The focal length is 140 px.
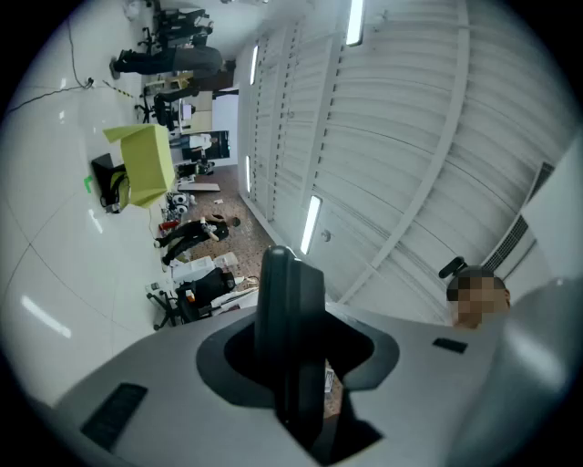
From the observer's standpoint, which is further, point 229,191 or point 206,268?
point 229,191

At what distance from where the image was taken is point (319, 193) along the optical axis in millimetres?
2516

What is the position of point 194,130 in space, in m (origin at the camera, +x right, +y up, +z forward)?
(-4.321, 4.576, 4.402)

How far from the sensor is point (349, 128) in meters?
1.600

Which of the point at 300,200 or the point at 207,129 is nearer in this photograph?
the point at 300,200

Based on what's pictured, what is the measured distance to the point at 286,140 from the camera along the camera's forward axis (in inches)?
110.32

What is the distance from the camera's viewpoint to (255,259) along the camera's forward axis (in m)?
3.258

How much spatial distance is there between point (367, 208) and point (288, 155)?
2176mm

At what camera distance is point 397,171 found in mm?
1320

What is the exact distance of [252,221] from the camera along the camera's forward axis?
4.420 metres

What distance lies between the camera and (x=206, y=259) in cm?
261.4

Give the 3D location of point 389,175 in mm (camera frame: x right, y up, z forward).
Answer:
(1185, 737, 1422)

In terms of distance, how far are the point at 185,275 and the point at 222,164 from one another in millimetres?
8606

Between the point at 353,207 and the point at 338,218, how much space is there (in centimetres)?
37.1

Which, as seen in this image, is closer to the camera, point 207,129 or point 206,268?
point 206,268

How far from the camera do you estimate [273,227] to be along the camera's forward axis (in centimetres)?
459.7

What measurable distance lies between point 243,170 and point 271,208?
2206mm
